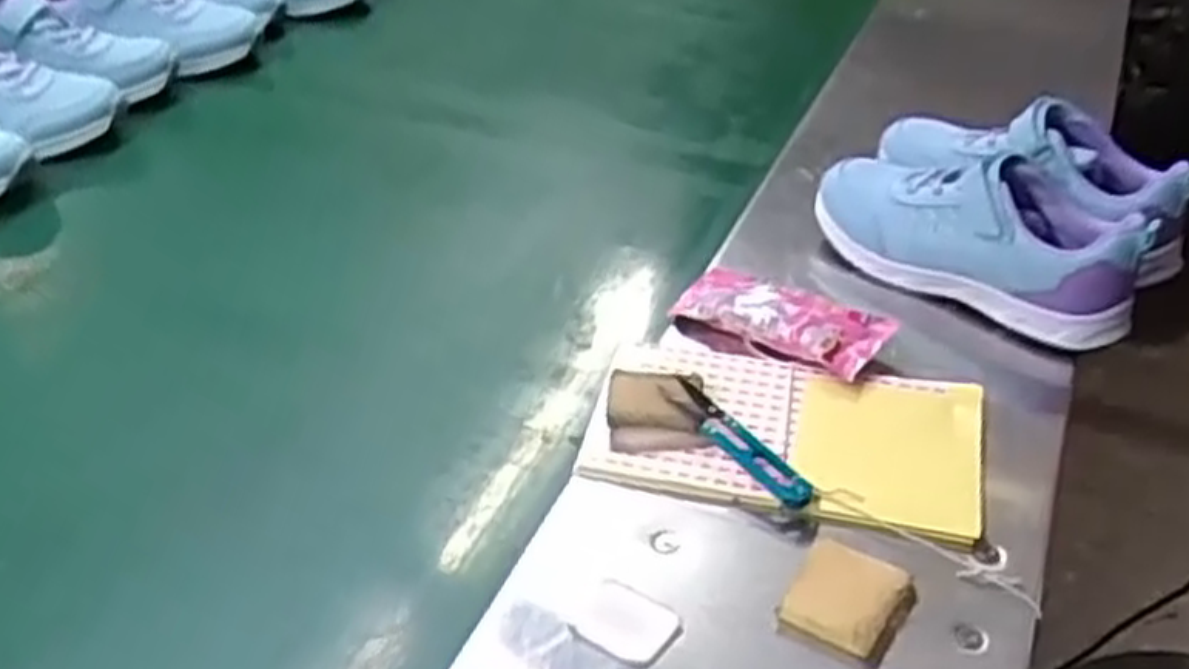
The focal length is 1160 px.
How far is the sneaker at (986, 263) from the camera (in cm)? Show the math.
Edge pixels: (825, 170), (1136, 289)
Physical size across the line of sight ~ 21.6 cm
Size in pixels = sqrt((1136 - 825)**2 + (289 - 170)**2) = 333 px
Distance = focal length * physical size / size in pixels = 1160 * 21.6 / 333 = 75.2 cm
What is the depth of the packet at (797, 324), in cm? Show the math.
Edge pixels: (689, 286), (877, 354)
Physical size across the line of sight ~ 12.3 cm
Size in pixels = sqrt((877 - 689)**2 + (354 - 286)**2) = 200 px
Distance = focal length * physical size / size in pixels = 1160 * 12.3 / 200 = 71.3 cm
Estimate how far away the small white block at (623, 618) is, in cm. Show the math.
Edge pixels: (575, 595), (668, 648)
Physical size across the line of sight ~ 5.0 cm
Size in pixels = sqrt((668 - 575)**2 + (648 - 595)**2) = 107 px
Distance = focal length * physical size / size in pixels = 1160 * 5.0 / 107 = 54.2 cm
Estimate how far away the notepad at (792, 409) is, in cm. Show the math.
Edge pixels: (598, 401), (982, 471)
Physical size across the line of sight ~ 21.6 cm
Size in pixels = sqrt((982 - 598)**2 + (471 - 401)**2) = 390 px
Distance = focal length * physical size / size in pixels = 1160 * 21.6 / 390 = 64.2 cm
